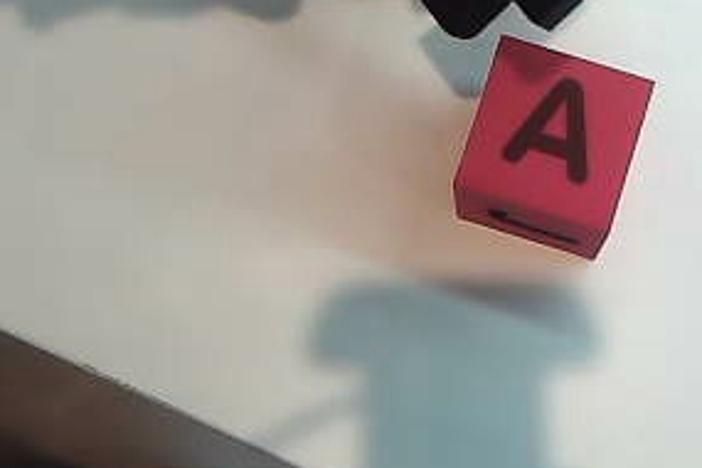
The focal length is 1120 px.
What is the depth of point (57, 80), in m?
0.393
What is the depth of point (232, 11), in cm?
40.0
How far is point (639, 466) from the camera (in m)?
0.374
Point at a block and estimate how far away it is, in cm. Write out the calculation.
Pixel: (552, 136)
Endpoints: (474, 124), (627, 171)
Size in pixels = √((627 − 474)² + (171 − 124)²) = 160 px
Real size ≈ 4.9 cm
Distance = focal length × real size ÷ size in pixels = 1120 × 4.9 ÷ 160 = 34.3 cm
